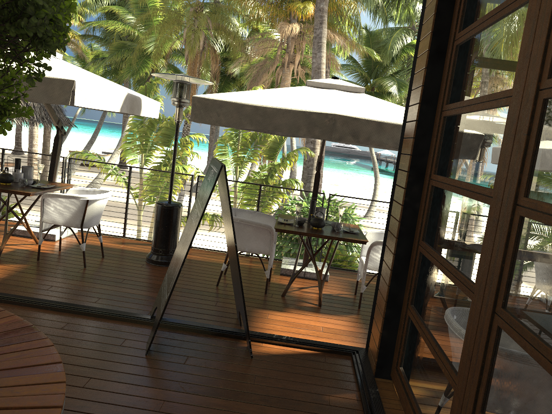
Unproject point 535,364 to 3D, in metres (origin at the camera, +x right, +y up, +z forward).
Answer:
(0.88, -0.56, 1.62)

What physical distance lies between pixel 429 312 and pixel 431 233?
503 mm

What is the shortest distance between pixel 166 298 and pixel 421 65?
242 centimetres

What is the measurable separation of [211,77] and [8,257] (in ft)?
53.9

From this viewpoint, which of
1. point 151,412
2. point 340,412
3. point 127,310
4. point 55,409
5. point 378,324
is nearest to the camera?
point 55,409

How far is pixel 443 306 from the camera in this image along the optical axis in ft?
8.59

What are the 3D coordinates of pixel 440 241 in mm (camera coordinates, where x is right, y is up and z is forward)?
(974, -256, 2826)

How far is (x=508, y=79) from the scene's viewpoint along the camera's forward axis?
217 cm

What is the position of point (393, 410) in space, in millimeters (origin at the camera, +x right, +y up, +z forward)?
(757, -1366, 3071)

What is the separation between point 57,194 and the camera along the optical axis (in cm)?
490

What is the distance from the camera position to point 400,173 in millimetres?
3516

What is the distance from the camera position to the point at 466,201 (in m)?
2.49

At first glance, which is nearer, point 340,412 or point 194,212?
point 340,412

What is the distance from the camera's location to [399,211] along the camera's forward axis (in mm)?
3375

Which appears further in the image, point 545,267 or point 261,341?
point 261,341

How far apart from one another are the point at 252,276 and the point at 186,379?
2.48 m

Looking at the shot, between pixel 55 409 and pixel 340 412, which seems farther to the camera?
pixel 340 412

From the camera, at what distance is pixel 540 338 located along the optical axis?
5.28 ft

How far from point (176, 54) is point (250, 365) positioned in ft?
95.3

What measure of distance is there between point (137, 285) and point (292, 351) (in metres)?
1.82

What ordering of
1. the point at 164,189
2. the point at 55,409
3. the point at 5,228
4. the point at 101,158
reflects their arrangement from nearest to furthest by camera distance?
the point at 55,409 → the point at 5,228 → the point at 164,189 → the point at 101,158

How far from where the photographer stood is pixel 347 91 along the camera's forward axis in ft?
15.5

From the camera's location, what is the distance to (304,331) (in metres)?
4.16
